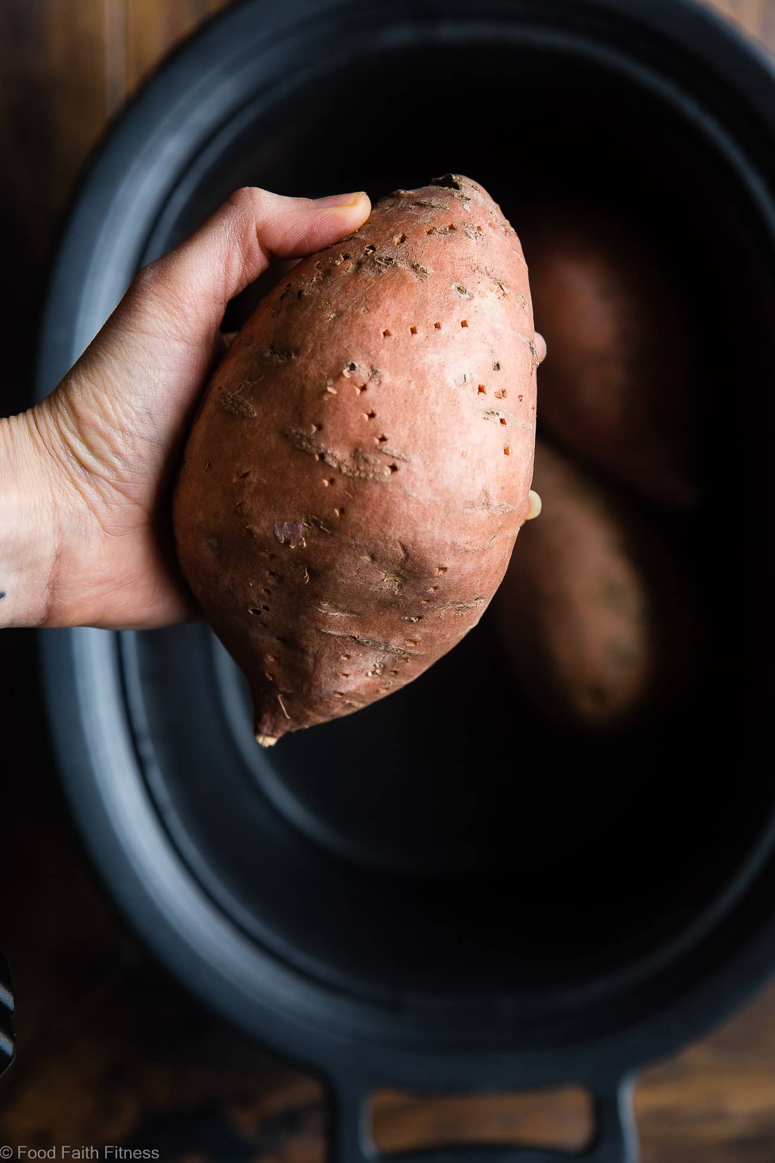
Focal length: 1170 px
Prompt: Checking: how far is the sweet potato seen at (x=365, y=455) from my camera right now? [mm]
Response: About 276 millimeters.

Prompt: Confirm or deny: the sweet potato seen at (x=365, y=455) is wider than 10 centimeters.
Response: No.

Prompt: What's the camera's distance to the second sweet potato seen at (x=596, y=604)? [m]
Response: About 0.44 meters.

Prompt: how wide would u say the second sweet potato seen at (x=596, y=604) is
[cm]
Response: About 7 centimeters.

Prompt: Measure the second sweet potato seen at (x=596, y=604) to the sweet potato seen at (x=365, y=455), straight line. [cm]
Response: About 19 centimeters.

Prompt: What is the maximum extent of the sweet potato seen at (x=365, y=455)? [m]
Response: About 0.15 meters.

